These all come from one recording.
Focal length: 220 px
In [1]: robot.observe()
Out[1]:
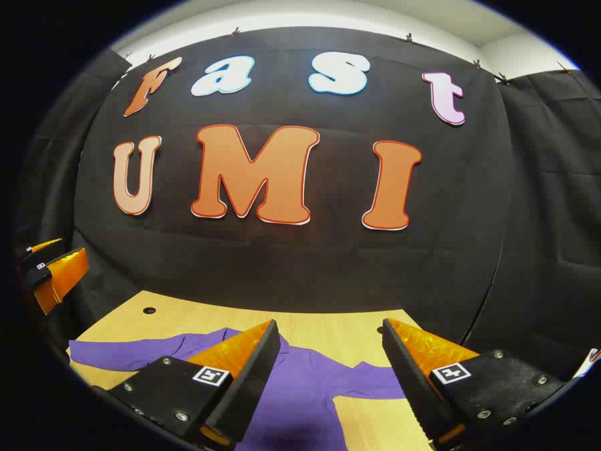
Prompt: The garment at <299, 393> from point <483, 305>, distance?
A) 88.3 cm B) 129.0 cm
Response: A

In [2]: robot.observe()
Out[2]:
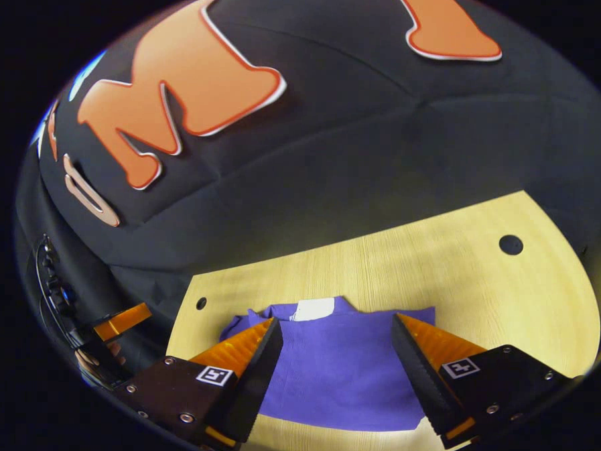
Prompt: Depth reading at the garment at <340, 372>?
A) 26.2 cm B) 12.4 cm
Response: A

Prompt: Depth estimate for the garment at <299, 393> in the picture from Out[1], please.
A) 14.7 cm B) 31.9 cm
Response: B

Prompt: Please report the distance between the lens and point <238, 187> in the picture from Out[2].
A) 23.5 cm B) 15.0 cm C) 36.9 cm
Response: C

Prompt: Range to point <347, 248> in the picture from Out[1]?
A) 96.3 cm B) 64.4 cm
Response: B

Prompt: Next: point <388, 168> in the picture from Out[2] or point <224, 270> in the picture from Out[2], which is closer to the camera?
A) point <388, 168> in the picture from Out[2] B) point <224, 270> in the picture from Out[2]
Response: A

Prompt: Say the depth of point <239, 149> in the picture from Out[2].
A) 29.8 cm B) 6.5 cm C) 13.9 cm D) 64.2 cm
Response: A

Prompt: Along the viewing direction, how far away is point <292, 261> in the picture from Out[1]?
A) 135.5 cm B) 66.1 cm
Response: B

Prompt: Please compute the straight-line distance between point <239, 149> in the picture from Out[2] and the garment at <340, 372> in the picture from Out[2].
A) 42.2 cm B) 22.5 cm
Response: A

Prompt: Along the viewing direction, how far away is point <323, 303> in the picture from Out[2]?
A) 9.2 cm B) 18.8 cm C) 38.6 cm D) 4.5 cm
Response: C

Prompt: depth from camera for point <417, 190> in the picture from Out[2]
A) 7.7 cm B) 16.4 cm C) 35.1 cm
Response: C

